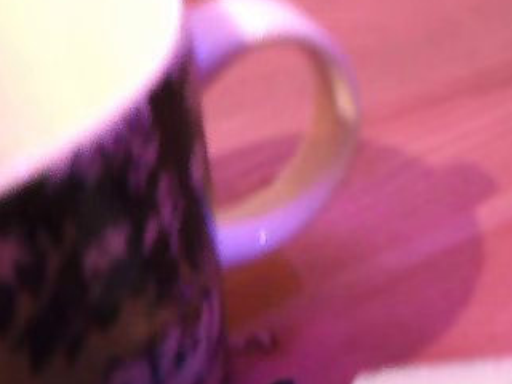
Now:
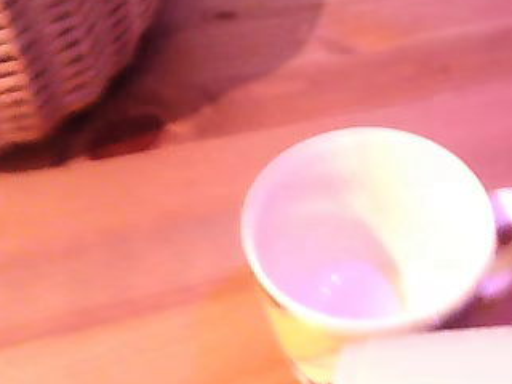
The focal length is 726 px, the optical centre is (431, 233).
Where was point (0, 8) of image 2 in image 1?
out of view
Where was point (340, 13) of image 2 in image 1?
out of view
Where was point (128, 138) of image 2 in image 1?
out of view
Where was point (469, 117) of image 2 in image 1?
hidden
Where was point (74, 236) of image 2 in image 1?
out of view
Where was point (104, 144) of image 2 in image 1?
out of view
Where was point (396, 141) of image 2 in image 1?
out of view
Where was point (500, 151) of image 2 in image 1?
[283, 70]
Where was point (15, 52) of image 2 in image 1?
out of view
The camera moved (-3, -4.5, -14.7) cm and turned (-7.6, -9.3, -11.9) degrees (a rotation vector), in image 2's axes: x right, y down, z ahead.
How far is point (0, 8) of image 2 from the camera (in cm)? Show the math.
Match in image 1: out of view, so can't triangulate
Estimated depth ≈ 28.1 cm
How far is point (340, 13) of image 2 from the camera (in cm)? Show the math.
Match in image 1: out of view, so can't triangulate
Estimated depth ≈ 43.3 cm
